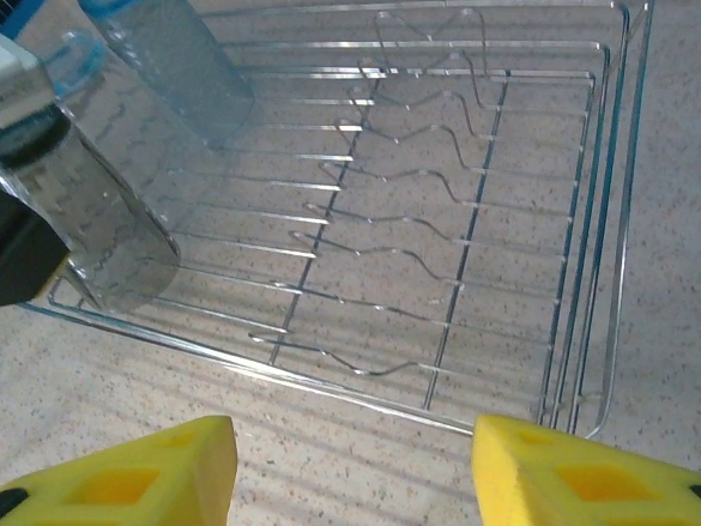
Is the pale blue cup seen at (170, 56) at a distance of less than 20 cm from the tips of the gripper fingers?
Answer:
no
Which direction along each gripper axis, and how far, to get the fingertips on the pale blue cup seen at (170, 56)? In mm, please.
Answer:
left by 139 mm, up by 57 mm, forward by 328 mm
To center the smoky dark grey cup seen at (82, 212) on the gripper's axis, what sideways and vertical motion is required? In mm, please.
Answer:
left by 174 mm, down by 31 mm
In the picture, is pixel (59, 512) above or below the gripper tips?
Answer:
below
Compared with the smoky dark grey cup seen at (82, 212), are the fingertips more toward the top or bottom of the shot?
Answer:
bottom
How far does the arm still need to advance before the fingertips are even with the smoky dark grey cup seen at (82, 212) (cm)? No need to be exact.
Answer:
roughly 22 cm
